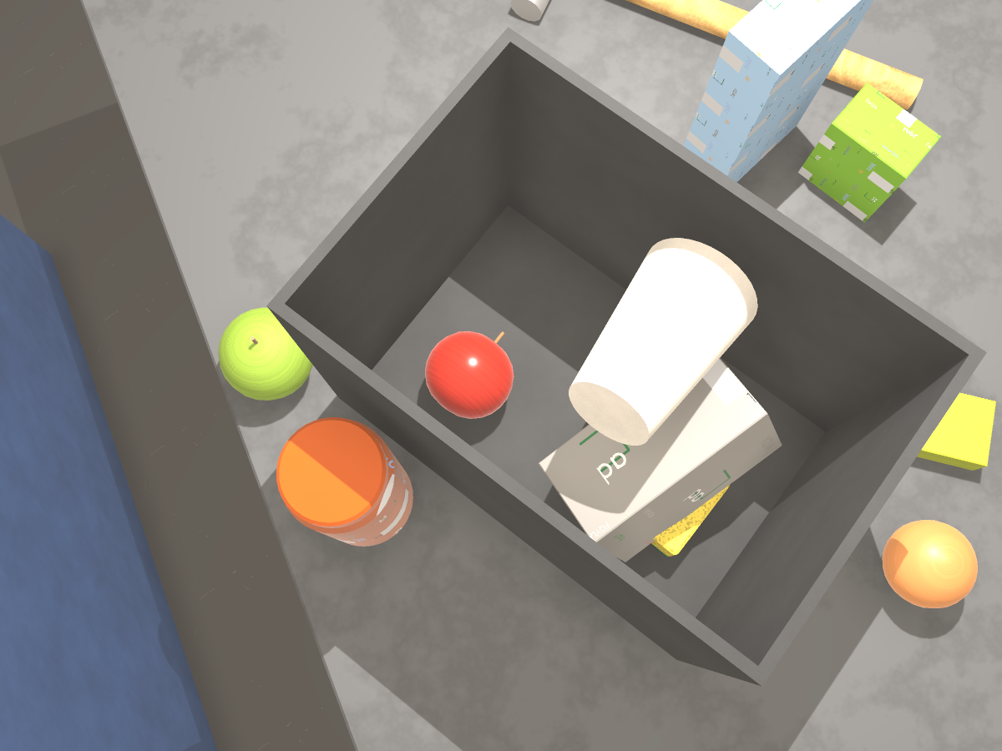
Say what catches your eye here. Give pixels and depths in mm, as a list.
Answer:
- box [867, 152]: 658 mm

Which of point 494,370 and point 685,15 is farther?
point 685,15

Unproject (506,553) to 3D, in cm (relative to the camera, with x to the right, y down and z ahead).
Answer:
(0.4, 12.5, 66.9)

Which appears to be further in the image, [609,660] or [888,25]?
[888,25]

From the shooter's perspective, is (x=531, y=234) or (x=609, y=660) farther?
(x=531, y=234)

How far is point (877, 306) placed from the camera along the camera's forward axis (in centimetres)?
49.5

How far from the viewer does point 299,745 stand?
1.206m

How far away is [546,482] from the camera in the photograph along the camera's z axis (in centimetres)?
67.8

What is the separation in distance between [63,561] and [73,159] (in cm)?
67.4

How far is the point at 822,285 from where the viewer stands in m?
0.514

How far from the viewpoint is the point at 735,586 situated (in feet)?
1.992

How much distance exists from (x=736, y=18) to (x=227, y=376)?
46.9 centimetres

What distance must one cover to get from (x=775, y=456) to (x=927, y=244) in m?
0.206

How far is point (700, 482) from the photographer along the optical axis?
1.967 ft

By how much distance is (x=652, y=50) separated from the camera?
761mm

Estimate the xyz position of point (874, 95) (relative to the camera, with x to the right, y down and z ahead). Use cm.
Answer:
(26.0, -19.5, 66.5)

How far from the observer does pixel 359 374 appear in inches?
18.62

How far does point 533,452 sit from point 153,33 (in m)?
0.454
